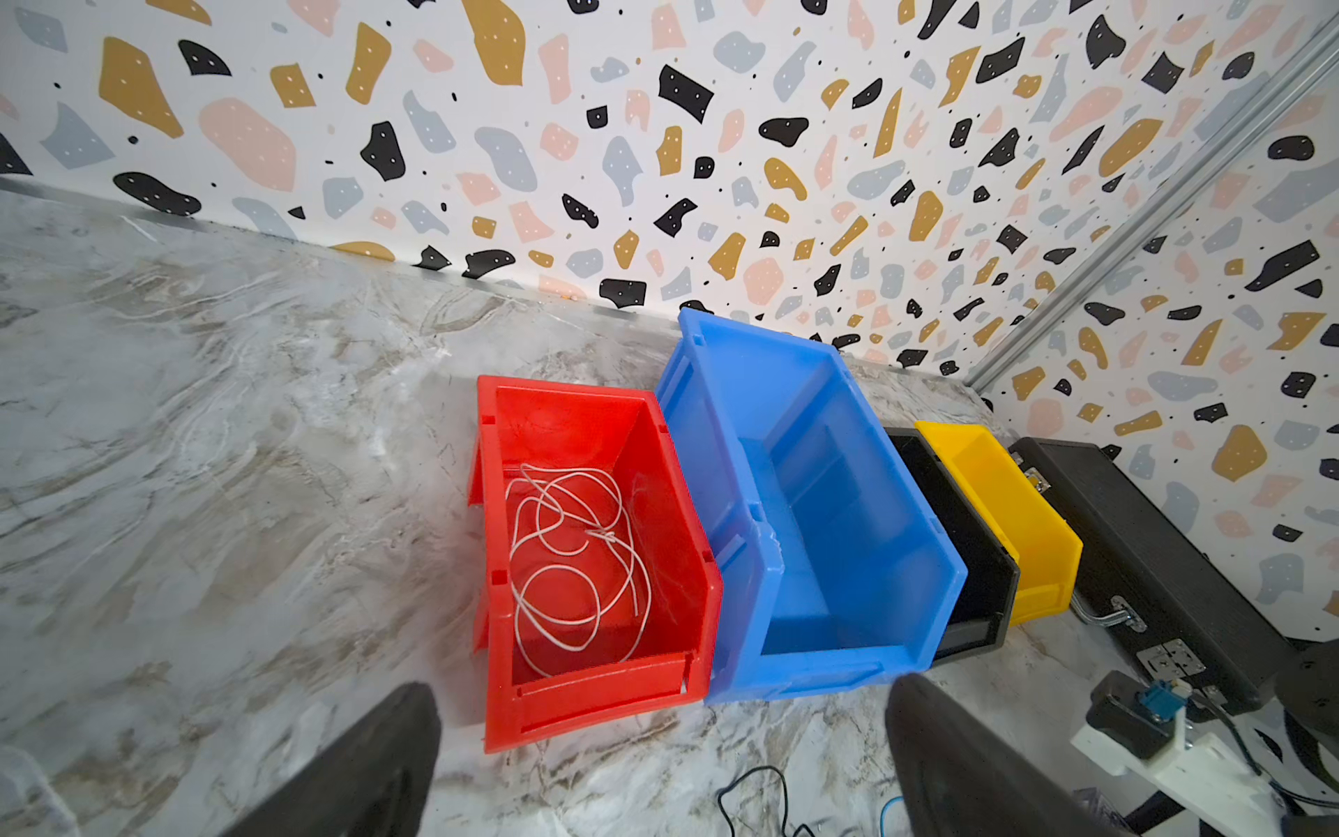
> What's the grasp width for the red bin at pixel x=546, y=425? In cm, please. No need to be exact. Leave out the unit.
12
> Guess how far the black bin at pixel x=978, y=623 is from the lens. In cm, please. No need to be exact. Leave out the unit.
36
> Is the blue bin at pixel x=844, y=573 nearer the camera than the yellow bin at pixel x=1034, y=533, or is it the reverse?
blue bin
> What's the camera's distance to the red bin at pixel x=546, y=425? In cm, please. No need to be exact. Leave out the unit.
31
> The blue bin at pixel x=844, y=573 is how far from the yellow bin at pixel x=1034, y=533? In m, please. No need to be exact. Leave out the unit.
0.24
